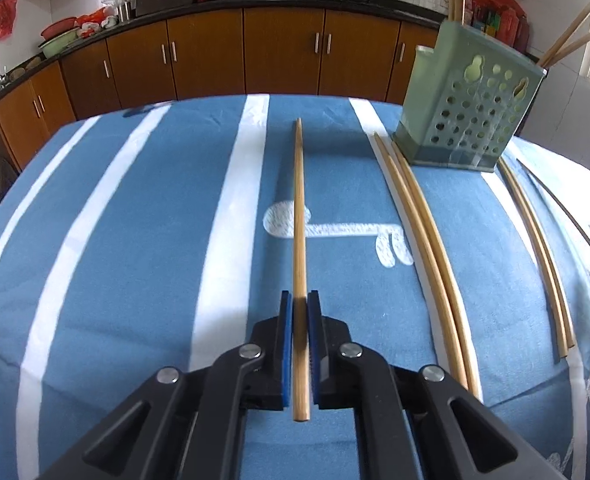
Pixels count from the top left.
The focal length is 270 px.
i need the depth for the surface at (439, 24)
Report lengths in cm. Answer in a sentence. From where the picture was taken, the surface at (439, 24) is about 87.8 centimetres away.
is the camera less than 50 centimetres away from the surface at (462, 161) yes
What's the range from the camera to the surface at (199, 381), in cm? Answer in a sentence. The camera is separated from the surface at (199, 381) by 7.1 centimetres.
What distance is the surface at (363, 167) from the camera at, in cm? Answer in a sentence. Seen from the camera, the surface at (363, 167) lies at a depth of 22.4 centimetres.
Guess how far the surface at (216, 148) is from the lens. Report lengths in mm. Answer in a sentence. The surface at (216, 148) appears at a camera distance of 232 millimetres.
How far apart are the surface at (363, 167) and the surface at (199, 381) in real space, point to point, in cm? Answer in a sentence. The direct distance between the surface at (363, 167) and the surface at (199, 381) works out to 20.8 centimetres.
